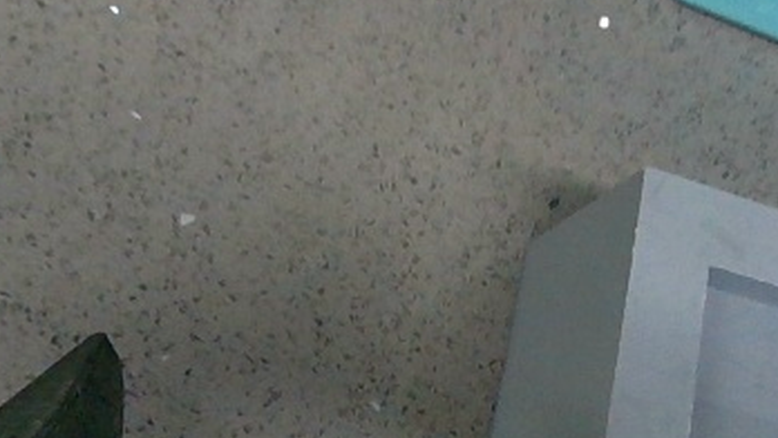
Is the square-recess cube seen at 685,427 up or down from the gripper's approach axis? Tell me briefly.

Move down.

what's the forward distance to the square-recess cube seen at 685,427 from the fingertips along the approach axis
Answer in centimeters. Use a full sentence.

In the pointing direction, the distance still to close between the jaws and the square-recess cube seen at 685,427 is 7 centimeters.

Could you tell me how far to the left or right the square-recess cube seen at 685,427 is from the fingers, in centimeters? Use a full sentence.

For the fingers to line up with the square-recess cube seen at 685,427, the hand should shift 5 centimeters to the right.

